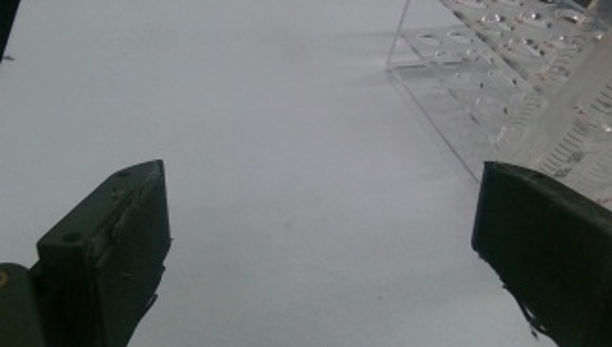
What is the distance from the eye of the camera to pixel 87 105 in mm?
242

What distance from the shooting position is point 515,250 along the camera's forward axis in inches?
3.56

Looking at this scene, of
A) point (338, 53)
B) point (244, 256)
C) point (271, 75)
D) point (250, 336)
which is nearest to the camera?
point (250, 336)

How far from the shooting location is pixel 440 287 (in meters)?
0.189

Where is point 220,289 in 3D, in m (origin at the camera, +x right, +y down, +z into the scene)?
(-0.037, 0.050, 0.174)

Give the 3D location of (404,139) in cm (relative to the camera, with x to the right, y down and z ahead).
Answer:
(6.0, -2.1, 25.6)

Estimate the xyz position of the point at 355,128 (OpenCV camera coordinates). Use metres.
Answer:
(0.030, -0.028, 0.257)

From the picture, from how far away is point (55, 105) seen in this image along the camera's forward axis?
23.9 centimetres

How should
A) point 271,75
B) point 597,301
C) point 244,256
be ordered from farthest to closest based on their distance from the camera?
point 271,75
point 244,256
point 597,301

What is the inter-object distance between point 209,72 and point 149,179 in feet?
0.691

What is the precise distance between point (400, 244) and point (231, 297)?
0.280 ft

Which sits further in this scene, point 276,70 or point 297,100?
point 276,70

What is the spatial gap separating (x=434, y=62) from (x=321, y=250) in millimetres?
191

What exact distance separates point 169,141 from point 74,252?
0.580 feet

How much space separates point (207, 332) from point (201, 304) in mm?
12

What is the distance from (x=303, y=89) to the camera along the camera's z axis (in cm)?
27.9

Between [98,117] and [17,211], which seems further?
[98,117]

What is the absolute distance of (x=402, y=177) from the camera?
23.3 cm

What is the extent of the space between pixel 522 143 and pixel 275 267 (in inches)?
5.27

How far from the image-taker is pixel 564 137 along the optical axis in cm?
17.8

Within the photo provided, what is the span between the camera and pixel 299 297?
0.176 meters

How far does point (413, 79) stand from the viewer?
30.2 cm

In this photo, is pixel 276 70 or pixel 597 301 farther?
pixel 276 70
